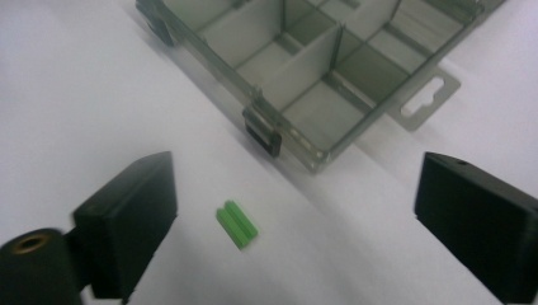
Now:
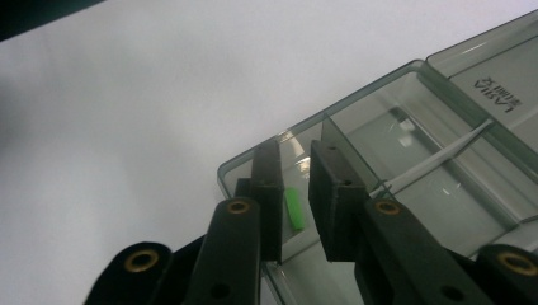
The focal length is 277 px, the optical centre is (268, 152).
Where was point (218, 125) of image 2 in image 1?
out of view
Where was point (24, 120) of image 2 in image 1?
out of view
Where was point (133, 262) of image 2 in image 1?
on the gripper
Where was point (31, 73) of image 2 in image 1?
out of view
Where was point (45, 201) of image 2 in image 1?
out of view
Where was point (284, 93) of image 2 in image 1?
out of view
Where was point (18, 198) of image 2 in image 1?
out of view
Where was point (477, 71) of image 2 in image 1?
out of view
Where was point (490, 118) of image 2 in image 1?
out of view
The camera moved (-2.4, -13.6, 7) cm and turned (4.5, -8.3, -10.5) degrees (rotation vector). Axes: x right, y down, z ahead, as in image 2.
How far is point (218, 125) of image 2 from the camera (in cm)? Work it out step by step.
Match in image 1: out of view, so can't triangulate
Estimated depth ≈ 19.8 cm
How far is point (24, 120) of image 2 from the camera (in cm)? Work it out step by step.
Match in image 1: out of view, so can't triangulate
Estimated depth ≈ 22.2 cm
